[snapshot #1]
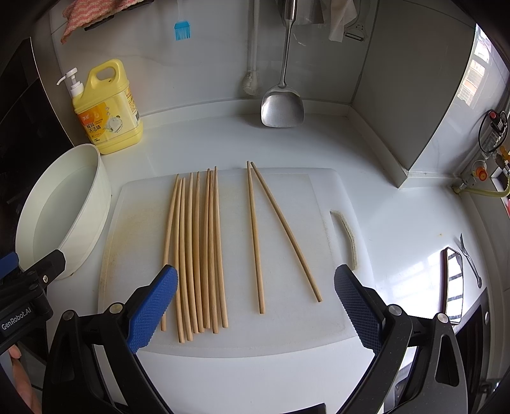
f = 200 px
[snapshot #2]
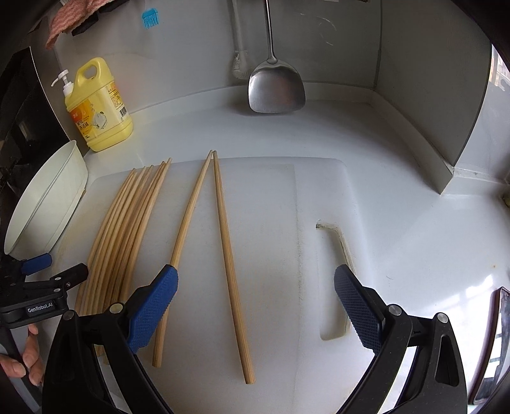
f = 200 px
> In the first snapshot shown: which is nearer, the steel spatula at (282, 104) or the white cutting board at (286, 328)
The white cutting board
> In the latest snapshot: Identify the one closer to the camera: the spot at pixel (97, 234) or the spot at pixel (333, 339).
The spot at pixel (333, 339)
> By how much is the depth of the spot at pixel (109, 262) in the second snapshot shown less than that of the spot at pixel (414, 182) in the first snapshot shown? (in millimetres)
166 mm
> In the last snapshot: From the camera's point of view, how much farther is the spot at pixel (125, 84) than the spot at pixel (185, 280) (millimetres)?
151 mm
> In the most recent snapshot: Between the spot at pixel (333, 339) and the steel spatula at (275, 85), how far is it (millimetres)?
334 mm
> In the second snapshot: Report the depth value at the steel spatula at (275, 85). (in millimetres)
262 mm
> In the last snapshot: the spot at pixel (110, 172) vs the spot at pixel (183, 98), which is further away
The spot at pixel (183, 98)
